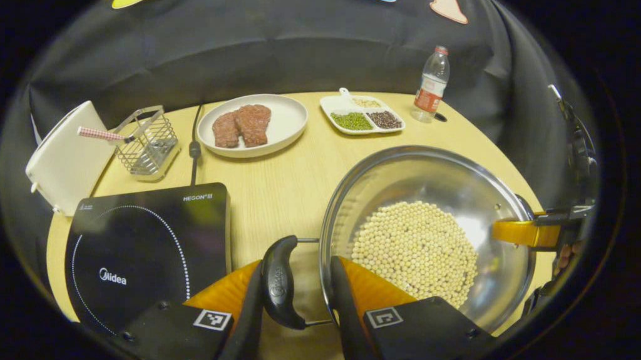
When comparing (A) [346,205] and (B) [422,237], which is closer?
(A) [346,205]

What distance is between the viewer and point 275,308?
0.094 meters

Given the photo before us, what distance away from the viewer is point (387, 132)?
1.235 feet

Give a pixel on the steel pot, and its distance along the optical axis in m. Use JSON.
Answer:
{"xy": [427, 197], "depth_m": 0.238}

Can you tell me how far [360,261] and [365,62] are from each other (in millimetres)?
530

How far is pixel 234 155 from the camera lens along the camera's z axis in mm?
283

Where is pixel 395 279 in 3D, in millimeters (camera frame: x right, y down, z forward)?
(80, 116, 173)

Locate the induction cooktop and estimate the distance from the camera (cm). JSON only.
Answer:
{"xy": [145, 247], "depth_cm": 13.5}

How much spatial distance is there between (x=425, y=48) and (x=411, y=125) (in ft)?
1.029

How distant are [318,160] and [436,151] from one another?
0.580 feet

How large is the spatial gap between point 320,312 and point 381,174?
0.173 metres

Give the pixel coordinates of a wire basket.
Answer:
(146, 142)

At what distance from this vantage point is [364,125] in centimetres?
36.4

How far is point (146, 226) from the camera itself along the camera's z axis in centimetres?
15.2

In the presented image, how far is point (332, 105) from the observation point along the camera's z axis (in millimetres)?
423

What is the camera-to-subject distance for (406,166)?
0.713 feet

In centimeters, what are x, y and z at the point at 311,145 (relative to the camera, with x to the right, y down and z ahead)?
(-1.5, -6.6, 33.8)

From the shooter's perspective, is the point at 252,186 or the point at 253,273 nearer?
the point at 253,273

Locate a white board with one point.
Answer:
[62,157]

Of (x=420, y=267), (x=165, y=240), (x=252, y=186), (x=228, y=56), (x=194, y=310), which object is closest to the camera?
(x=194, y=310)

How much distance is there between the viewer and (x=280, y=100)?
40.2 centimetres
